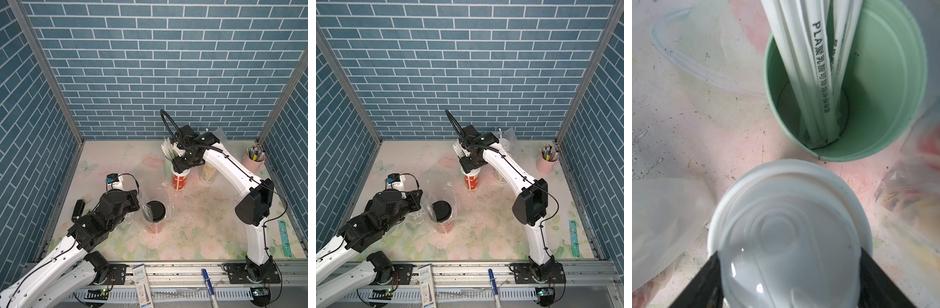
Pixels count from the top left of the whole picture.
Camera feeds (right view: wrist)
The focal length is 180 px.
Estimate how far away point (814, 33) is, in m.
0.12
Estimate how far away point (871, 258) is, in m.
0.09
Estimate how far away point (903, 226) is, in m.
0.21
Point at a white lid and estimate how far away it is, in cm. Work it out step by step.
Pixel: (789, 209)
Opposite edges: (719, 240), (858, 240)
Apparent size = 858 - 719 = 139 px
True size ≈ 6.5 cm
Distance from the camera = focal length · true size / apparent size = 180 · 6.5 / 139 = 8.4 cm
